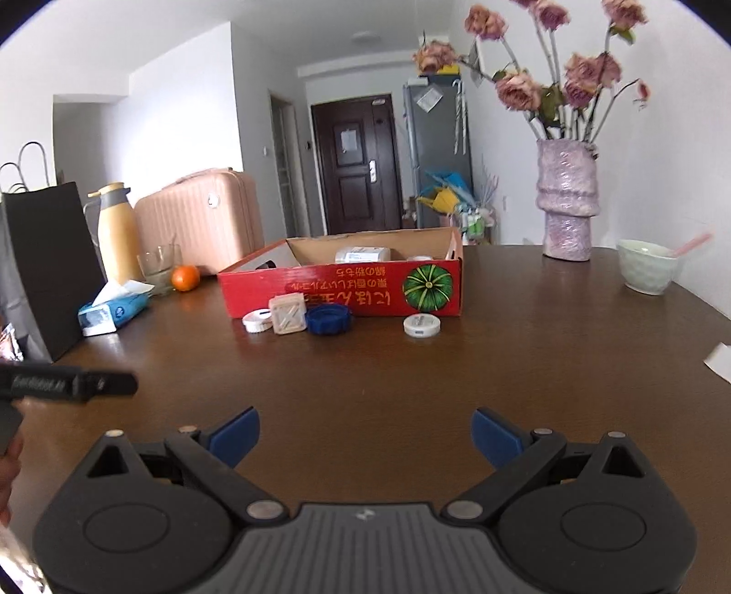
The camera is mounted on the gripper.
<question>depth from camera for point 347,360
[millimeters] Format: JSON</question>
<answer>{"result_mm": 337}</answer>
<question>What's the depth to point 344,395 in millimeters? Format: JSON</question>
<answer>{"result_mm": 285}</answer>
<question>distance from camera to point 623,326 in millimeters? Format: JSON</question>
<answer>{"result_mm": 327}</answer>
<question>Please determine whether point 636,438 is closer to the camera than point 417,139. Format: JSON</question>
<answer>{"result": true}</answer>
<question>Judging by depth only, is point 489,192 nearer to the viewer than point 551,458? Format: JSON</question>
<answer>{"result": false}</answer>
